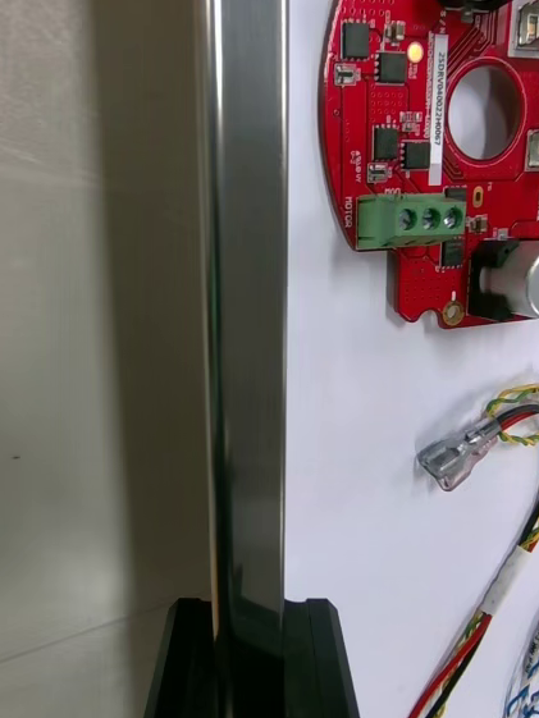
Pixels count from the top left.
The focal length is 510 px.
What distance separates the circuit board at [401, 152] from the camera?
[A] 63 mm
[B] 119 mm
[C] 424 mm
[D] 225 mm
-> B
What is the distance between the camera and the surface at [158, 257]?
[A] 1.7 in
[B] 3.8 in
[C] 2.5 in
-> B
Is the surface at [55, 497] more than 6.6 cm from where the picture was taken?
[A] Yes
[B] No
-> A
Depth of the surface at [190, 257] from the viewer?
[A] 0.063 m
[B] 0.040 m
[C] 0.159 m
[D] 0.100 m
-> D
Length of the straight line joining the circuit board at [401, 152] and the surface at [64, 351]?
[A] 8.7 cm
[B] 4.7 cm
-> A
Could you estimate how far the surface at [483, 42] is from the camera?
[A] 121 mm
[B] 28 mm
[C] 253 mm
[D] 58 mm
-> A
